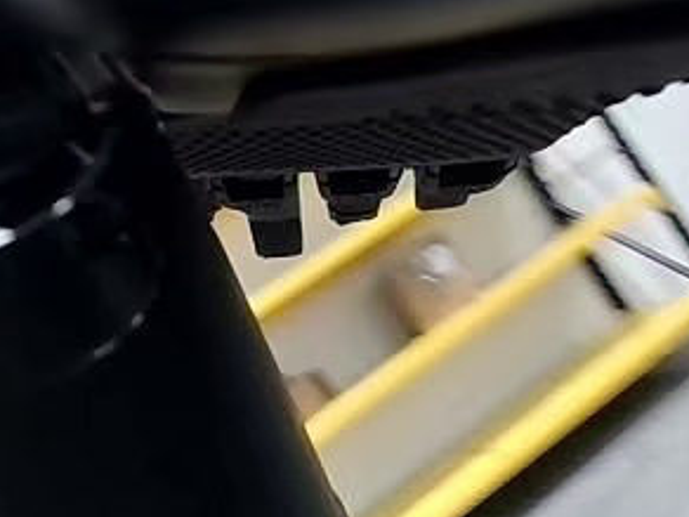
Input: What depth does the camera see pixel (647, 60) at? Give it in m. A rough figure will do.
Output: 0.07 metres.
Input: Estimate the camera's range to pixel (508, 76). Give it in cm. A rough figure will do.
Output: 7 centimetres.
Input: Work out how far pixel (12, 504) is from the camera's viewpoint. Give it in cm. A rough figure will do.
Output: 6 centimetres.
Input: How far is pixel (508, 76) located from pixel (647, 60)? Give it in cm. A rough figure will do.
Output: 1 centimetre.
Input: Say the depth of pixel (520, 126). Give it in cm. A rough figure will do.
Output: 8 centimetres.
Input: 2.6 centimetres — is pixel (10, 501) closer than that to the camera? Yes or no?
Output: No.
